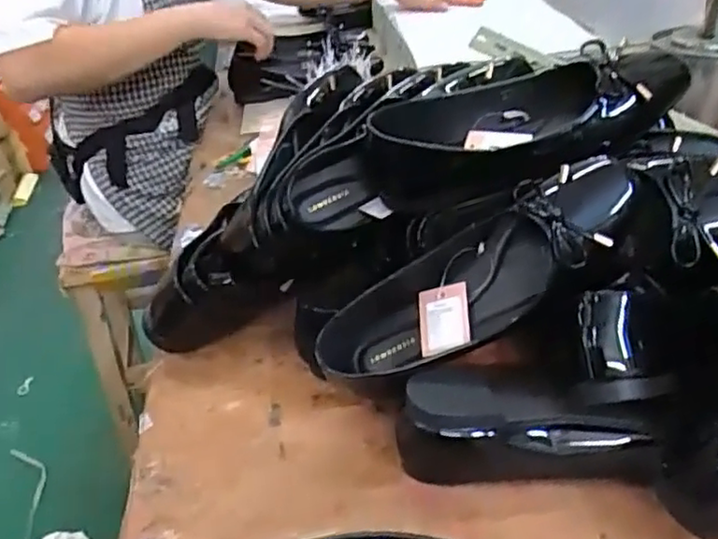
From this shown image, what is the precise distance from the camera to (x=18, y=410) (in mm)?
1613

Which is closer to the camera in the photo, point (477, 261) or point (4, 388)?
point (477, 261)

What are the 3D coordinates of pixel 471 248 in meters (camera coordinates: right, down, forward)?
(0.084, -0.016, 0.510)

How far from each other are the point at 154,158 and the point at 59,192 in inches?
68.47

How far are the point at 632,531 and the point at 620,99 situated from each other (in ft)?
0.99

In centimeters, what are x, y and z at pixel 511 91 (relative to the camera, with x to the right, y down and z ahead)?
(12.5, -14.6, 55.7)

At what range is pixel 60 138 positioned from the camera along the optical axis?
3.661 ft

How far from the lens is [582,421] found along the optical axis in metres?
0.46

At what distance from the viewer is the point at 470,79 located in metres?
0.57

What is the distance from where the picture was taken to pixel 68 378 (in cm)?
169.5

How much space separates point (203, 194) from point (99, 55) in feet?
0.78

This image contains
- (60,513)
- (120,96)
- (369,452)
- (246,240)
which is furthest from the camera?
(60,513)

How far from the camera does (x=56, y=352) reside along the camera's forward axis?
5.807ft

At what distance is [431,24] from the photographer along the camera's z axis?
1219mm

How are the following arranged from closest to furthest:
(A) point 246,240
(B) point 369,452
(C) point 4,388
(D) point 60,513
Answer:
1. (B) point 369,452
2. (A) point 246,240
3. (D) point 60,513
4. (C) point 4,388

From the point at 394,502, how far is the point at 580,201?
0.804 feet

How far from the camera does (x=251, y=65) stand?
1047 millimetres

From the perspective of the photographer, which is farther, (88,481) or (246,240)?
(88,481)

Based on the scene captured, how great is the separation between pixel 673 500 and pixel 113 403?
1.08 meters

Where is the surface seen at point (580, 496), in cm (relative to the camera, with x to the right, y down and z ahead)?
(14.8, 15.1, 45.5)

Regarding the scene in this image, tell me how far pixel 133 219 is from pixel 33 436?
75.8 centimetres

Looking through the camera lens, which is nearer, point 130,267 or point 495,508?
point 495,508

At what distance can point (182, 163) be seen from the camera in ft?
3.52
